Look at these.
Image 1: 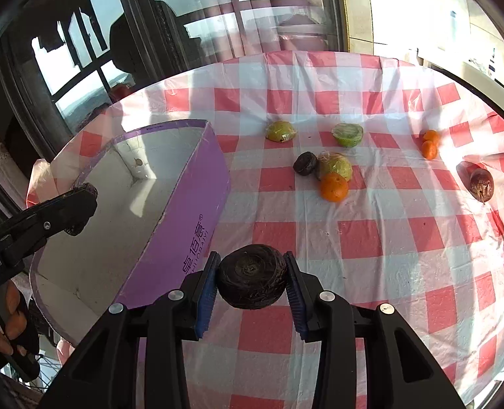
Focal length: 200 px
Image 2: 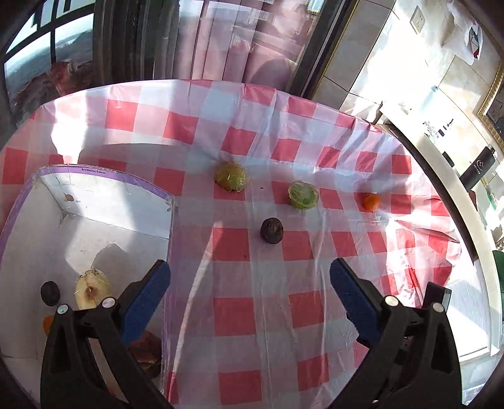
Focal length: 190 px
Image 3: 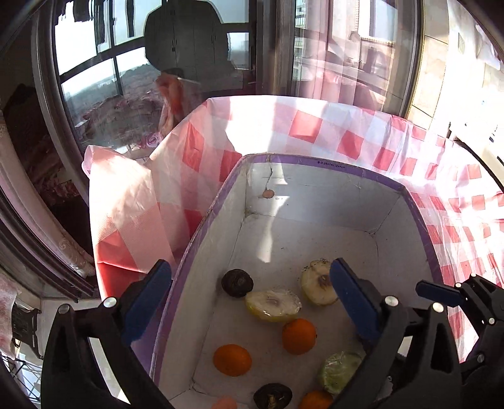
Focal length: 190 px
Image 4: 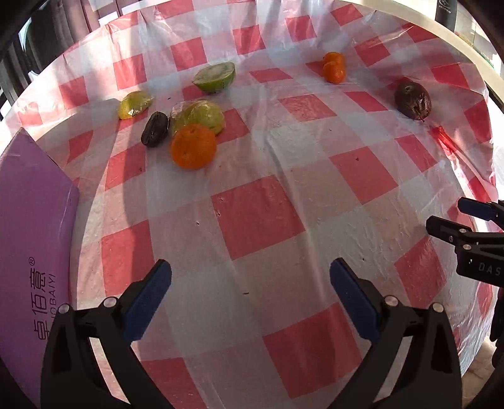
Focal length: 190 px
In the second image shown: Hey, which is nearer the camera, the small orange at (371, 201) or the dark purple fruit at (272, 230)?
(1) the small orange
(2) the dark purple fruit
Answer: 2
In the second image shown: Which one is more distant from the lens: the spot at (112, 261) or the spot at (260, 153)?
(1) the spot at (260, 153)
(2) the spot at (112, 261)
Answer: 1
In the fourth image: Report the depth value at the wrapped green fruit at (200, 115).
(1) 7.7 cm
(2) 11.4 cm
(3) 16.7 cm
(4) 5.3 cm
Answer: 3
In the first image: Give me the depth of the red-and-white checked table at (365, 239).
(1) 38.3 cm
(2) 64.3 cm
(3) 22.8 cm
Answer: 3
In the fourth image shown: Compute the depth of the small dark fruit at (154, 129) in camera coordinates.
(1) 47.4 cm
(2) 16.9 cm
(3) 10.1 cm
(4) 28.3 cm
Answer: 2
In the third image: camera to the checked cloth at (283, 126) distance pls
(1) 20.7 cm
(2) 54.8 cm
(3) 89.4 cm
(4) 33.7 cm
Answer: 4
